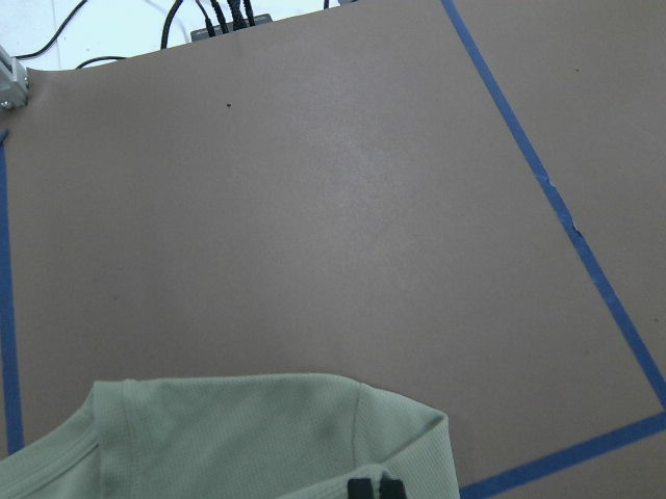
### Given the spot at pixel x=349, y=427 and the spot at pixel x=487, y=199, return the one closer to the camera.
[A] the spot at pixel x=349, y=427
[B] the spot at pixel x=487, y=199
[A] the spot at pixel x=349, y=427

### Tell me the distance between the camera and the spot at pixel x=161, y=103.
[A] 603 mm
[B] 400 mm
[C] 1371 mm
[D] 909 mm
[B] 400 mm

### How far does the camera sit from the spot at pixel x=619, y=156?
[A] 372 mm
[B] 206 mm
[A] 372 mm

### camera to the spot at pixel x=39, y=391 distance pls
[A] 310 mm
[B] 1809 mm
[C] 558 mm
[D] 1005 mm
[A] 310 mm

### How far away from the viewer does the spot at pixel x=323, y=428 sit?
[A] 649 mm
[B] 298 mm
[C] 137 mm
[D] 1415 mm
[B] 298 mm

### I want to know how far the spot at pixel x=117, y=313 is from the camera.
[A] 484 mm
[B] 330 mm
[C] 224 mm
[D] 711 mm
[B] 330 mm

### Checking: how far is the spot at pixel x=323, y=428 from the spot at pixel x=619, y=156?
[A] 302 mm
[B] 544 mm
[A] 302 mm

